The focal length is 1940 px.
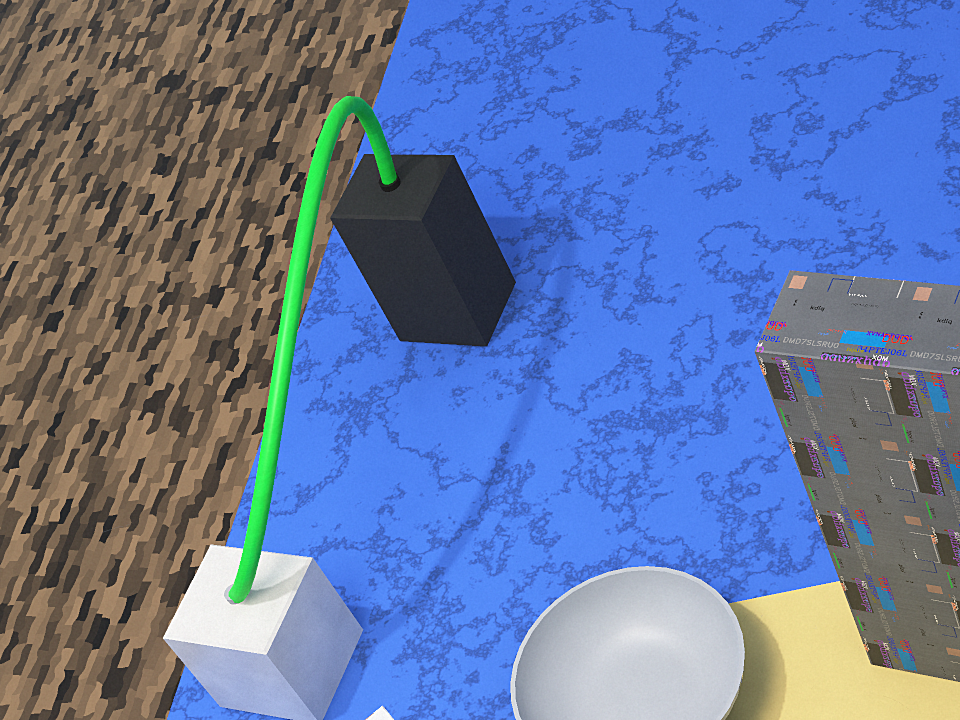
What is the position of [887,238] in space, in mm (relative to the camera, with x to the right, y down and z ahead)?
(288, -86, 1369)

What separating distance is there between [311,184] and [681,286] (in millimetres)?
322

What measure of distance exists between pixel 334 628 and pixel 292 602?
0.182 feet

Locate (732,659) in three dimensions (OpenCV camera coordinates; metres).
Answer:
(0.151, 0.179, 1.159)

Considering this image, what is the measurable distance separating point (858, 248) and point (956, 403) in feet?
1.550

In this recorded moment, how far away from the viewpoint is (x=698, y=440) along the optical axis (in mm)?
1309

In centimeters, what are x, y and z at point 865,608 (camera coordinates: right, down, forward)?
(21.8, 14.1, 109.9)

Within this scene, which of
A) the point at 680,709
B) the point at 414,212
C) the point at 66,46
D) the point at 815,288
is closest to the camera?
the point at 815,288

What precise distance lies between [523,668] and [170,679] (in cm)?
132.9

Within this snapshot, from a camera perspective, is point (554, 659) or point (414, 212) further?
point (414, 212)

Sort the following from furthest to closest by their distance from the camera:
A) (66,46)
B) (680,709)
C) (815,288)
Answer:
(66,46), (680,709), (815,288)

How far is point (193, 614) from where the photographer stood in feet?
4.070

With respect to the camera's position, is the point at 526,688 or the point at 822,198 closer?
the point at 526,688

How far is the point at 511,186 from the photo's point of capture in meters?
1.545

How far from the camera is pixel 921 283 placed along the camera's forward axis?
36.94 inches

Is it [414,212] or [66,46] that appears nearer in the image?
[414,212]

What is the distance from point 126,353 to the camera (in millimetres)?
2881

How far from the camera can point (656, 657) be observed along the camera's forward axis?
1199mm

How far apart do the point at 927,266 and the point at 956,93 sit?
0.173 metres

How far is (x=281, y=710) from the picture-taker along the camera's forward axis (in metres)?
1.264

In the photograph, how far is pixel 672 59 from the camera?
1579mm

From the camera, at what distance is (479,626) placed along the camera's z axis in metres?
1.270

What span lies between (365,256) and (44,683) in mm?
1305
